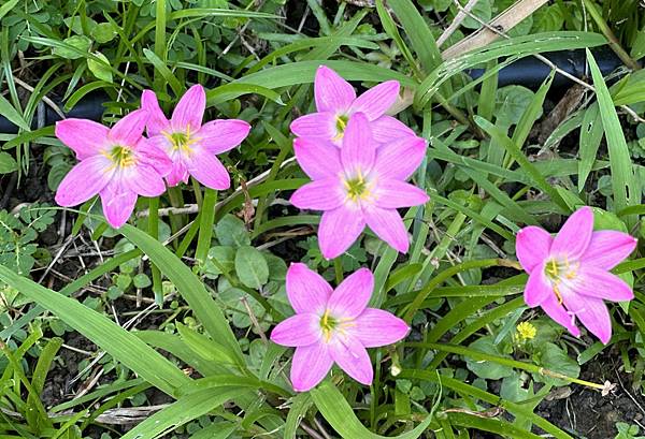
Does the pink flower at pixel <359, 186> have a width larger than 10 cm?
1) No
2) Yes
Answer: 1
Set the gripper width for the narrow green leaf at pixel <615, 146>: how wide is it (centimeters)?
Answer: 1.1 cm
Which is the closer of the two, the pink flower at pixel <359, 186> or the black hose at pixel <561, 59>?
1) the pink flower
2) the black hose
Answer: 1
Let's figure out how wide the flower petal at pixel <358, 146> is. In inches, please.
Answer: 0.6 in
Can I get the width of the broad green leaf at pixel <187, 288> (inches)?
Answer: 0.5 in
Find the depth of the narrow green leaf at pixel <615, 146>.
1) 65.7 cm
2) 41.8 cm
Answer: 1
